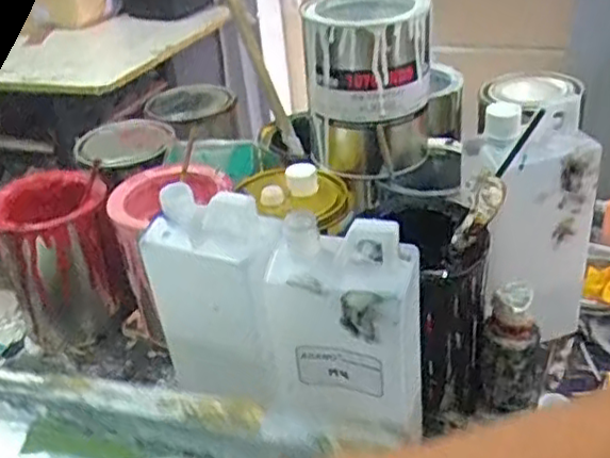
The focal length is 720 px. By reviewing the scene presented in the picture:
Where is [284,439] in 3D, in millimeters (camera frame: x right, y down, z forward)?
(-13, 131, 450)

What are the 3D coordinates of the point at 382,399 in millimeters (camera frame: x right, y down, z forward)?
(53, 116, 488)

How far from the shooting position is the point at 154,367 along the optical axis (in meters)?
0.685

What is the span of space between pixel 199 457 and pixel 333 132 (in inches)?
11.42

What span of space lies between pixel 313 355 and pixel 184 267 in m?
0.110

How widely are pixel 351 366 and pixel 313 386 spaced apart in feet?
0.119

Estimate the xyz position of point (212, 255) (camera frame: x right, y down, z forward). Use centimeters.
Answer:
(-6.3, 1.8, 49.5)

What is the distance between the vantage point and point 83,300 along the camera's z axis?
0.705m

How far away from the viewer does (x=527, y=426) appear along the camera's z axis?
304mm

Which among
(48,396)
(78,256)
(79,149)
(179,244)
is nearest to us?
(179,244)

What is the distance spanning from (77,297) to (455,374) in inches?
14.44

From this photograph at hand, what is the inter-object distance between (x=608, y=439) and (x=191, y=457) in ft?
1.004

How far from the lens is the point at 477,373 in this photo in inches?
22.28

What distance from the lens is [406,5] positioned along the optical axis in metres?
0.620

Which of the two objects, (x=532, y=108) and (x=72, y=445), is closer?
(x=72, y=445)

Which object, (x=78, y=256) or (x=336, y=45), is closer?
(x=336, y=45)

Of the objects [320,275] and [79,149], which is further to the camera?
[79,149]

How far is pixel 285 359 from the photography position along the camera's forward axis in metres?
0.506

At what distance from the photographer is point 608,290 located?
0.665 meters

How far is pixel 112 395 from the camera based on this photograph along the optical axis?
0.540m

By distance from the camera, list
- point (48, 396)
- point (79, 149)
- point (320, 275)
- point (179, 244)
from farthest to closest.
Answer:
point (79, 149)
point (48, 396)
point (179, 244)
point (320, 275)

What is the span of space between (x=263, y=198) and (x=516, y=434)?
13.54 inches

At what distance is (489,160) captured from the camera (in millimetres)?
546
